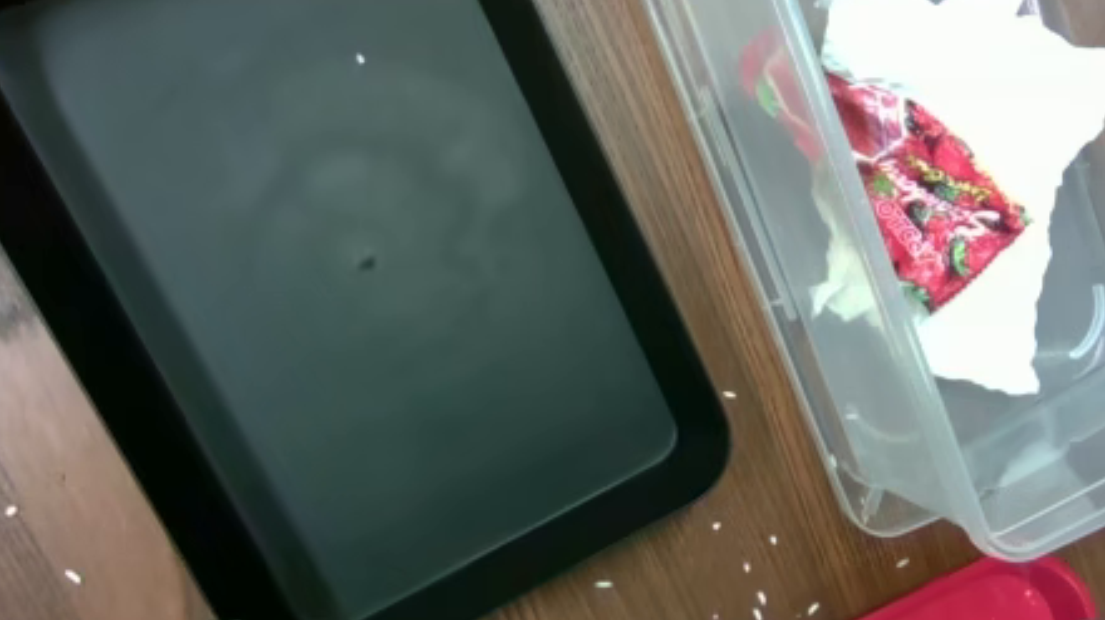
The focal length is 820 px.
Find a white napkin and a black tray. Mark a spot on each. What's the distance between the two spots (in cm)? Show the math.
White napkin: at (1023, 89), depth: about 33.9 cm
Black tray: at (408, 402), depth: about 31.6 cm
Offset across the image: about 28.1 cm
Depth offset = 33.9 - 31.6 = 2.3 cm
Straight-line distance = sqrt(offset across the image^2 + depth offset^2) = sqrt(28.1^2 + 2.3^2) = 28.2 cm
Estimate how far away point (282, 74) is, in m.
0.300
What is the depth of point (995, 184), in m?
0.335
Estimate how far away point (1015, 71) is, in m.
0.337
